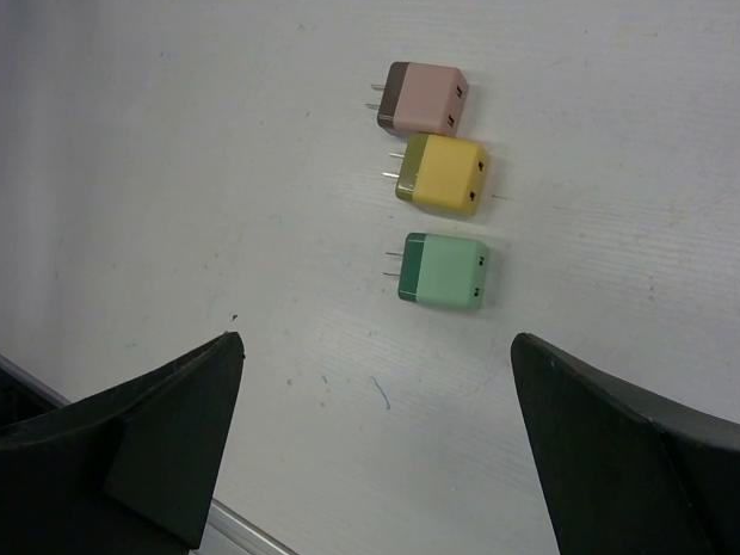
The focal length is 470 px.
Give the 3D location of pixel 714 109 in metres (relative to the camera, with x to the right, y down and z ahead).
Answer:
(0.172, -0.084, 0.229)

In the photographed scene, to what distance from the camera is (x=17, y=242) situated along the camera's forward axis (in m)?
0.539

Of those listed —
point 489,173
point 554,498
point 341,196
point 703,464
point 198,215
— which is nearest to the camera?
point 703,464

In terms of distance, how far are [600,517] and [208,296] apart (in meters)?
0.350

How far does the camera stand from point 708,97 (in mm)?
231

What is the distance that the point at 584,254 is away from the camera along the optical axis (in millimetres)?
254

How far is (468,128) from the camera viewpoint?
29.0cm

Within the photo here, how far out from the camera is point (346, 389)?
1.050ft

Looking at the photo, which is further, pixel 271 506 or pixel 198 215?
pixel 198 215

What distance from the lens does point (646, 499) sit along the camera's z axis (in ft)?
0.237

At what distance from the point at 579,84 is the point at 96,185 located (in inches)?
17.49

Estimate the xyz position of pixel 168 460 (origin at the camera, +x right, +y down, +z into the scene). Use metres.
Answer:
(-0.043, 0.039, 0.099)

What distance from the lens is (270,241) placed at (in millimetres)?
360

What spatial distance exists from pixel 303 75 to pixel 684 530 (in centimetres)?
35.8

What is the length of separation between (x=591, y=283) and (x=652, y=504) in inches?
7.82

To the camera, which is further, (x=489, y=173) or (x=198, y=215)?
(x=198, y=215)

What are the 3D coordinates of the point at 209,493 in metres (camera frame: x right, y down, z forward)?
(-0.042, 0.057, 0.122)

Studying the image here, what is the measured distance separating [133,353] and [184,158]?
18.3cm

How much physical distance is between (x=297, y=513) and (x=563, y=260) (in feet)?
0.824

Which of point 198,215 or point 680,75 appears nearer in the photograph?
point 680,75

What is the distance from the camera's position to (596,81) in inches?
10.11

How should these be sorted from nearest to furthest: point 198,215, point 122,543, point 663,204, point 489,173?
point 122,543, point 663,204, point 489,173, point 198,215

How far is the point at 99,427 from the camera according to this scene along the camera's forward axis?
0.077m
